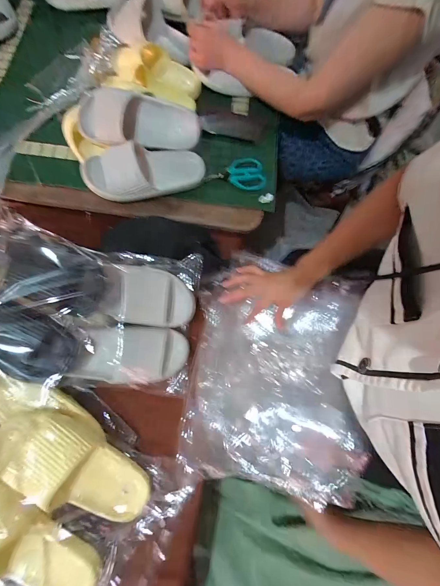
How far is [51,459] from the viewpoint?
0.351 metres

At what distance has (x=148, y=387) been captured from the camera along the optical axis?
463mm

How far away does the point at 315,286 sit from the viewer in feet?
1.673

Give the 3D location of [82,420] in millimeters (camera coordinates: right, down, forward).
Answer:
(-239, 222, 414)

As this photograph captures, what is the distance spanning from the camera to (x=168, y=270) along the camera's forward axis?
492mm

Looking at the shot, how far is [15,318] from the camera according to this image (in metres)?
0.378

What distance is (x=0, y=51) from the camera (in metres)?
0.750

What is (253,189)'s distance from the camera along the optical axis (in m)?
0.627

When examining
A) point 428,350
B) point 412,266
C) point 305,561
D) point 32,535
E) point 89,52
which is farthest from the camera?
point 89,52

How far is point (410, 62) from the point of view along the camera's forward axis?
0.598 meters

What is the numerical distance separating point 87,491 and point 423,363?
495mm

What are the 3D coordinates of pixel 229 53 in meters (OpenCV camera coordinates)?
(0.019, -0.589, 0.664)

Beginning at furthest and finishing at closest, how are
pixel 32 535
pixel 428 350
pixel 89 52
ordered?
pixel 89 52
pixel 32 535
pixel 428 350

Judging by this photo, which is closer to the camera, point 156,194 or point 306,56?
point 156,194

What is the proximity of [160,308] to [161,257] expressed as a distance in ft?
0.321

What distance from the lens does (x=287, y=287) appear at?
51.6 cm

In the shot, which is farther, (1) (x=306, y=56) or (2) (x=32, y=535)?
(1) (x=306, y=56)

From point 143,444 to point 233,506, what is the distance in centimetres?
43.1

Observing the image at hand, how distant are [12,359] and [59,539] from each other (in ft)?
0.930

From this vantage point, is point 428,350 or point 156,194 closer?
point 428,350

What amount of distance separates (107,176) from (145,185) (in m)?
0.087

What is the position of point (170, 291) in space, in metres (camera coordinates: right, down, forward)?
(-0.099, -0.001, 0.493)

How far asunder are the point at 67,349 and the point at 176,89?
27.04 inches
